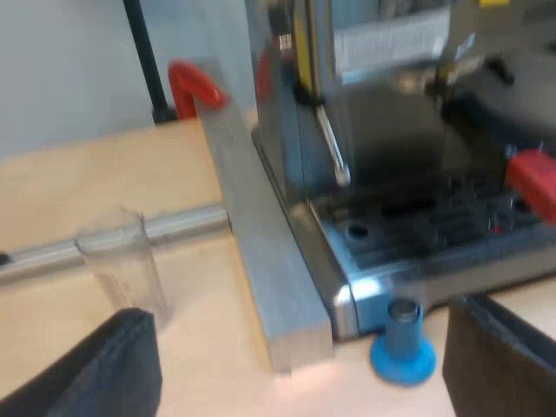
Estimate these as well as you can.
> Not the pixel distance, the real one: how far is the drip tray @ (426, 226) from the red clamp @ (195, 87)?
39.2 centimetres
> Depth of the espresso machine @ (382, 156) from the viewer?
48.9 centimetres
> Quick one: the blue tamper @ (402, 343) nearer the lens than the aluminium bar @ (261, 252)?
Yes
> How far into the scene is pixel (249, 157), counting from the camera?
58.1 centimetres
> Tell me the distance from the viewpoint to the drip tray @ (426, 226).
45.5 centimetres
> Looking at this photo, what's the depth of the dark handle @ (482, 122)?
32.4 centimetres
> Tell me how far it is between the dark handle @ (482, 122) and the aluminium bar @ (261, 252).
21.5 centimetres
